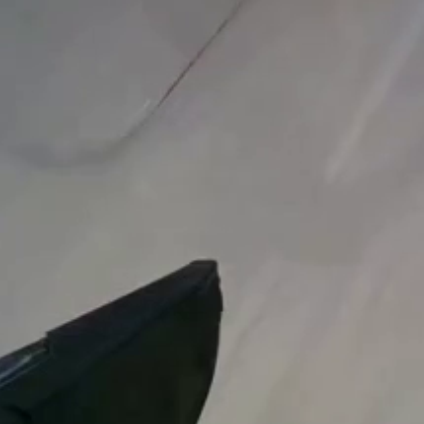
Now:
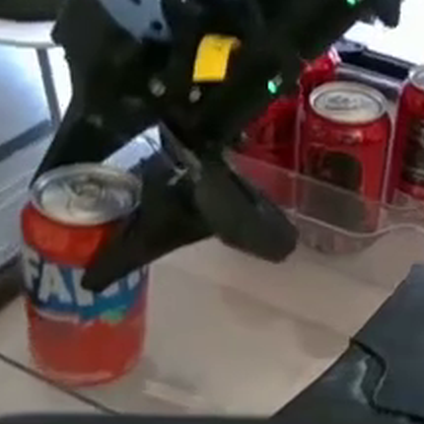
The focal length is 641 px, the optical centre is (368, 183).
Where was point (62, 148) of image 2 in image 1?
moved
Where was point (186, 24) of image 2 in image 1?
moved
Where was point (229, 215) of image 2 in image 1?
moved
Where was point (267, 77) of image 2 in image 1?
moved
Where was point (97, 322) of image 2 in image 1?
out of view
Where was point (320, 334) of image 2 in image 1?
out of view
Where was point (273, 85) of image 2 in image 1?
moved
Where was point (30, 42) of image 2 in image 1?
out of view
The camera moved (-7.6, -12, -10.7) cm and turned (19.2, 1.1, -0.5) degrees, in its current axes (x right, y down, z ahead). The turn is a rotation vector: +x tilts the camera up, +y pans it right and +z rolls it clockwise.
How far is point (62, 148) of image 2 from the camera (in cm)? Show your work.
Match in image 1: it moved, so can't triangulate
Estimated depth ≈ 34.2 cm
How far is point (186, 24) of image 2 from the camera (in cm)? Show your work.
Match in image 1: it moved, so can't triangulate
Estimated depth ≈ 28.1 cm
